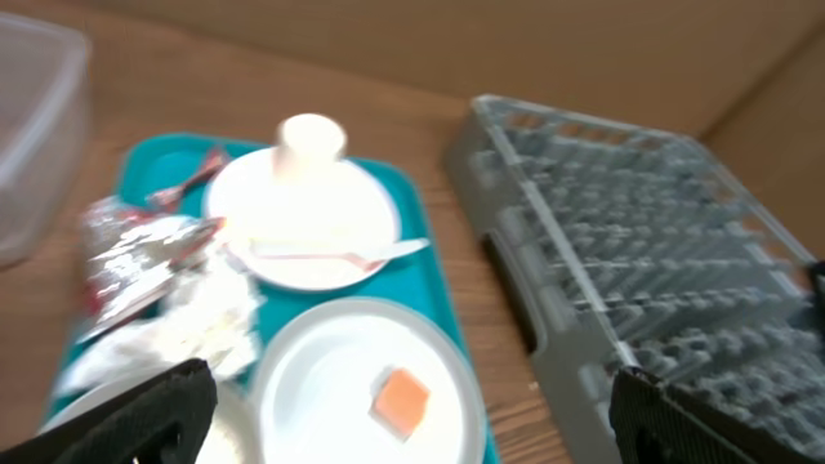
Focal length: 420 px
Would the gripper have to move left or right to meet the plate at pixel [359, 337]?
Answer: left
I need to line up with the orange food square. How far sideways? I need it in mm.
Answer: 10 to the left
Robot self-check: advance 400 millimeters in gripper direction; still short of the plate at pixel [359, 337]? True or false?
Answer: False.
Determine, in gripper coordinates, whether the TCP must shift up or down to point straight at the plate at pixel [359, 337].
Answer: down
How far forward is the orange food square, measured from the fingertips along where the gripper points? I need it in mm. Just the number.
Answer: 157
